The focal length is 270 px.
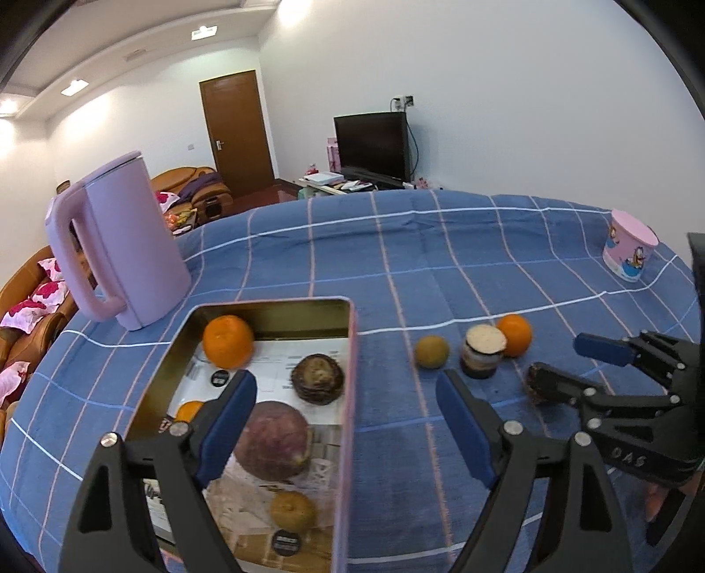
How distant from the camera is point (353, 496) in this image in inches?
5.17

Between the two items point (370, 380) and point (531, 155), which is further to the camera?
point (531, 155)

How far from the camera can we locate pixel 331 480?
13.9cm

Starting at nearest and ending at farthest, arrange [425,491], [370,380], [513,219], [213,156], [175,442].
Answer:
1. [175,442]
2. [425,491]
3. [370,380]
4. [513,219]
5. [213,156]

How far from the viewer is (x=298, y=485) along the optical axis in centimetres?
13.8

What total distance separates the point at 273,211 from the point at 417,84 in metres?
1.475

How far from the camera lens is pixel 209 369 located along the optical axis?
215 mm

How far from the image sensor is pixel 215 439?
0.225 feet

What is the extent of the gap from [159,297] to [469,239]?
16.45 inches

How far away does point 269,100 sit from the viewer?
3.084 meters

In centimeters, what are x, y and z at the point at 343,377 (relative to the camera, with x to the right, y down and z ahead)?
(-0.1, 5.4, 18.8)

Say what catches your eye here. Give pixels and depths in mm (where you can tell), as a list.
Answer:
- pink tin [348, 353]
- brownish fruit [293, 511]: 108 mm
- big purple fruit [273, 445]: 122 mm
- dark wrinkled fruit [317, 379]: 177 mm
- tall lilac kettle [119, 247]: 228 mm

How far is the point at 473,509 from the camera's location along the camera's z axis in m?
0.110

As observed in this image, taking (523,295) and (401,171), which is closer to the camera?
(523,295)

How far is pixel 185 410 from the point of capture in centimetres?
14.9

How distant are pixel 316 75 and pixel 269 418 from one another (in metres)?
2.828

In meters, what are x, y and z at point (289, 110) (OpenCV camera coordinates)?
(-0.683, -2.360, 2.673)

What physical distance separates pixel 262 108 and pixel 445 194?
4305mm
